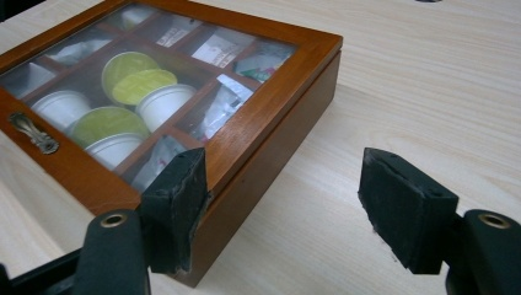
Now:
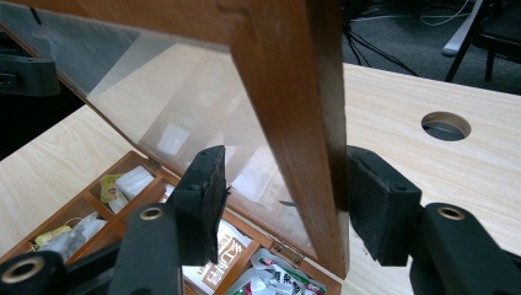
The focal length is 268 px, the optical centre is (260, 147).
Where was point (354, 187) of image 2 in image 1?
on the gripper
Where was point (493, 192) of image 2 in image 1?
[462, 30]
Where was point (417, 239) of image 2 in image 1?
on the gripper
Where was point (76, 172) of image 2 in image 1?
hidden
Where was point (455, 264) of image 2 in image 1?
on the gripper
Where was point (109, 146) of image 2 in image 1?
hidden
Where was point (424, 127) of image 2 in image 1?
out of view
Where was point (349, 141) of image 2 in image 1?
[341, 5]
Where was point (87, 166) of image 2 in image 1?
hidden
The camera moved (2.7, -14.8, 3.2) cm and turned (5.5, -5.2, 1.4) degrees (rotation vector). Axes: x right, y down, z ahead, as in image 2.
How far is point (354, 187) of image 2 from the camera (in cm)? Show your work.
Same point in image 1: it moves with the camera, so can't triangulate
Depth by eye ≈ 8.4 cm
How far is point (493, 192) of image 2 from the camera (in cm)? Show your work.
Same point in image 1: (462, 30)
Lens distortion: small
Corrected for the turn = (462, 30) rotated by (-5.5, 5.2, -1.4) degrees = (491, 47)
Disparity in y = 47 − 192 = -145 px
Pixels from centre = 47 − 147 = -100 px
Depth = (focal length × move down − pixels from centre × move ahead) ÷ disparity = (268 × (-14.8) − (-100) × 3.2) ÷ (-145) = (-3966.4 − (-320)) ÷ (-145) = -3646.4 ÷ (-145) = 25.1 cm
